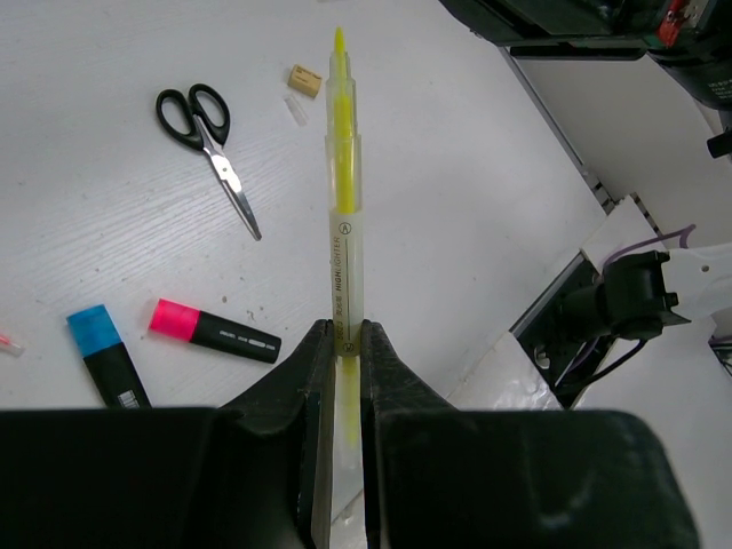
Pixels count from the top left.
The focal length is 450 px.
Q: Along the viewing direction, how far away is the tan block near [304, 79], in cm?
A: 47.3 cm
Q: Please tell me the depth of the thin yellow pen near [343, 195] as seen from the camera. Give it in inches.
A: 4.8 in
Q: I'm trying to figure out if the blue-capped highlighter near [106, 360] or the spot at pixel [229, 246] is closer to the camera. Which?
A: the blue-capped highlighter near [106, 360]
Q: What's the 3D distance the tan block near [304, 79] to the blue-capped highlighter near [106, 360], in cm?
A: 33.4 cm
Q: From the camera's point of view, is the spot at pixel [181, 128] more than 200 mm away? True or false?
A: true
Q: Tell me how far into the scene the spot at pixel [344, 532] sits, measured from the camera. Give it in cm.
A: 37.6 cm
